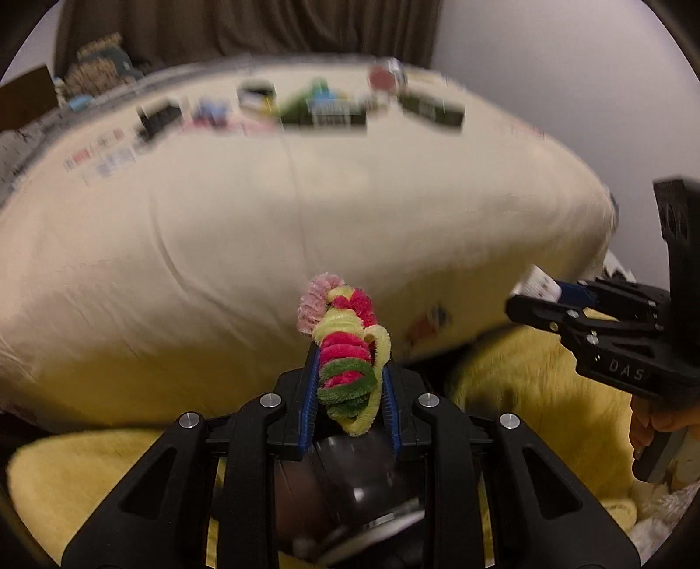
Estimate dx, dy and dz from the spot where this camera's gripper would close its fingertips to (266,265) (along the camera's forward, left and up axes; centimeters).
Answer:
(2.7, 5.1, 4.5)

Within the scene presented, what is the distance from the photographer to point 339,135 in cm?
22.6

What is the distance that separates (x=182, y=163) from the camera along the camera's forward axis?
0.176 meters

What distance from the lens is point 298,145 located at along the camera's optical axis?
0.662 ft

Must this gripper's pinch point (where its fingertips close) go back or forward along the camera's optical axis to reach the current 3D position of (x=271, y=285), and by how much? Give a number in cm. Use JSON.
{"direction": "forward", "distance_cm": 3.0}

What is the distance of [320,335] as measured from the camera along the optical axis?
116 millimetres

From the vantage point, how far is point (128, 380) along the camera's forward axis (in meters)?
0.145

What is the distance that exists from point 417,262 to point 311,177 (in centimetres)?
9.6

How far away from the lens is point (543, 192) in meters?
0.237

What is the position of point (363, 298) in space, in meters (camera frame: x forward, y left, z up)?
(0.130, -0.006, -0.008)

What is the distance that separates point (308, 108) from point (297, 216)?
0.439 ft

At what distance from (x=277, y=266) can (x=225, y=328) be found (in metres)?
0.054

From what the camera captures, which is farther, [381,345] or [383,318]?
[383,318]

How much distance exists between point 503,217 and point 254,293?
0.215m

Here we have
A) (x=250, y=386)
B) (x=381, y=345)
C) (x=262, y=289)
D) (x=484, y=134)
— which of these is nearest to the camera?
(x=381, y=345)

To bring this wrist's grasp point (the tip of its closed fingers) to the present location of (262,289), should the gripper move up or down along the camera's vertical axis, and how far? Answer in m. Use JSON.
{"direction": "up", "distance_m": 0.030}

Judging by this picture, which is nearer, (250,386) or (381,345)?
(381,345)

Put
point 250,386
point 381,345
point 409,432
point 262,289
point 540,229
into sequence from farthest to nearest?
point 540,229, point 250,386, point 262,289, point 381,345, point 409,432

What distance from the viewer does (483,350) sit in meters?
0.387

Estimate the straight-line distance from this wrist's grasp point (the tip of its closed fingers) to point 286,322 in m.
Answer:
0.062

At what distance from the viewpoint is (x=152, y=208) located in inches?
5.65

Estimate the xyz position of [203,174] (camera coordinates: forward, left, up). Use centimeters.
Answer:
(16.7, 10.9, 8.0)

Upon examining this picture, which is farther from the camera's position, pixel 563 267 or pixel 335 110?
pixel 563 267

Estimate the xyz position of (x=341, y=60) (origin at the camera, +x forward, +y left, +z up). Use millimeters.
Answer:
(787, 38, 863)

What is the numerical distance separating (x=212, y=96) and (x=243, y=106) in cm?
16.9

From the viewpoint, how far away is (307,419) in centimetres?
7.2

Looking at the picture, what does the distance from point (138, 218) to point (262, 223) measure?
0.306 feet
